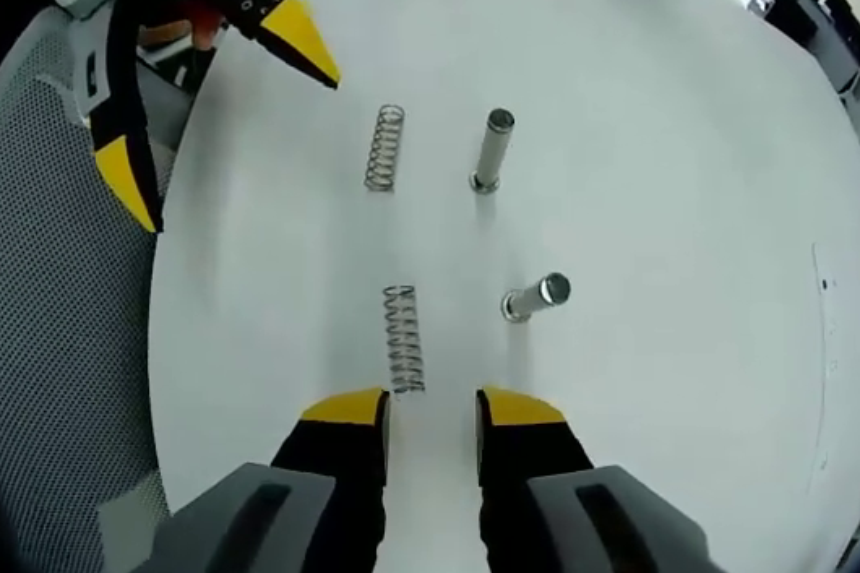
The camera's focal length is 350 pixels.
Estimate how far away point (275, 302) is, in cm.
17.3
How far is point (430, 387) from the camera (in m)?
0.158
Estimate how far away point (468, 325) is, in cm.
16.7
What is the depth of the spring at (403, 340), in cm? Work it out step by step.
Actual size ≈ 5.3 cm
Endpoints: (398, 285), (408, 390)
Size in pixels = √((408 - 398)² + (390 - 285)²) = 105 px
Depth = focal length · actual size / size in pixels = 350 · 5.3 / 105 = 17.7 cm
